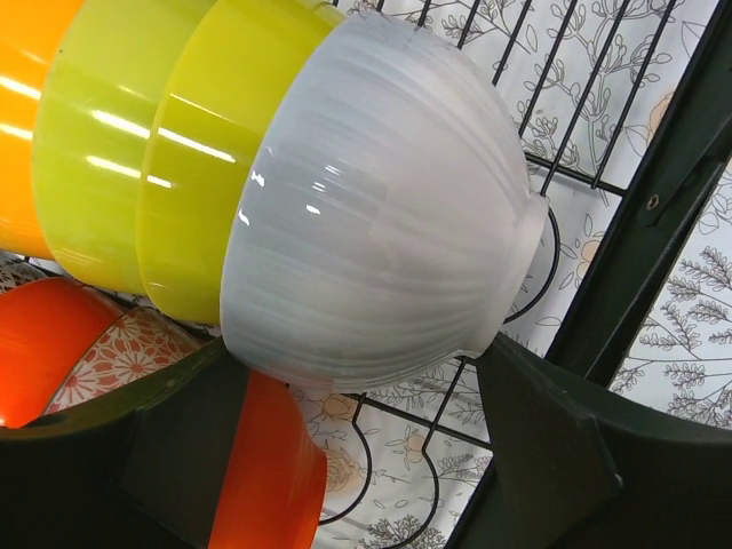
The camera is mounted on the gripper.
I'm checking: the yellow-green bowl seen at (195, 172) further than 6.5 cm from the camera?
yes

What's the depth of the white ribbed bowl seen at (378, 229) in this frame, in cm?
9.3 cm

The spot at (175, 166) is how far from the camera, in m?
0.103 m

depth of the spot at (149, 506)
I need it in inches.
3.1 in

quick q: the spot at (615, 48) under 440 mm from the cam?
yes

